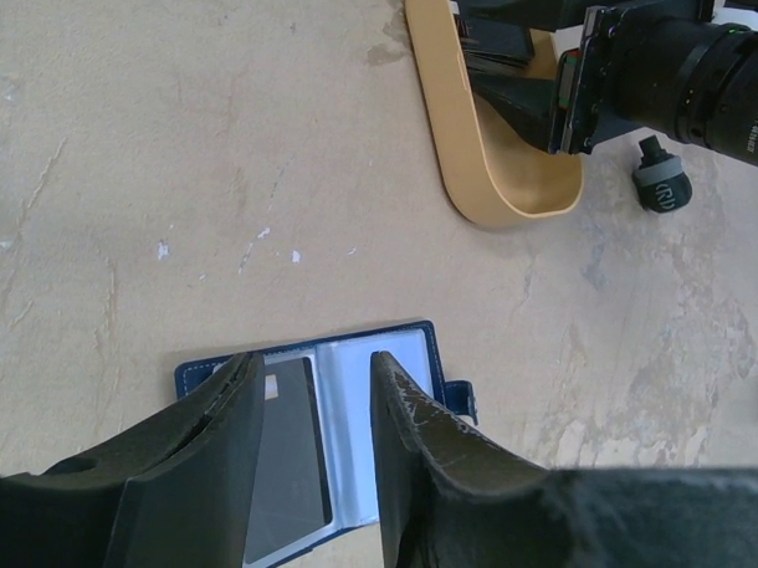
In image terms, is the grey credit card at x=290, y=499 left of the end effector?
yes
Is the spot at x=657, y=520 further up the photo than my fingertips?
No.
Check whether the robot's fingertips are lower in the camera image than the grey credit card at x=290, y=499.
No.
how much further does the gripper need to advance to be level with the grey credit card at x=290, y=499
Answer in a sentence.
Depth-wise, along the approach, the grey credit card at x=290, y=499 lies in front of the fingers by 0.012 meters.
